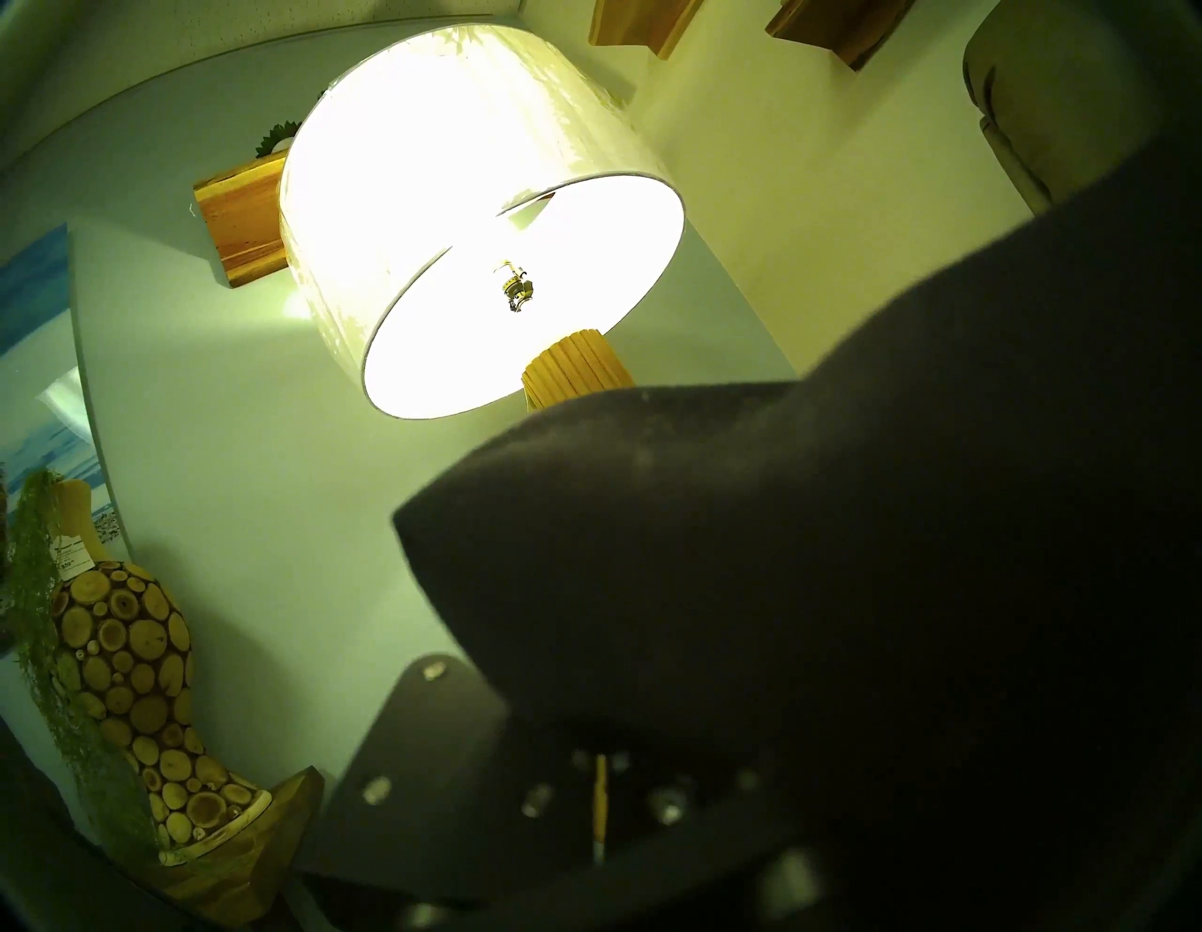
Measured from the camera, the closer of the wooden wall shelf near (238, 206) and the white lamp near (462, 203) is the white lamp.
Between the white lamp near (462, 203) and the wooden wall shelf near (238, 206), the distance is 66 cm.
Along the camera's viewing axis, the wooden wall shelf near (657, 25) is 101 cm out.
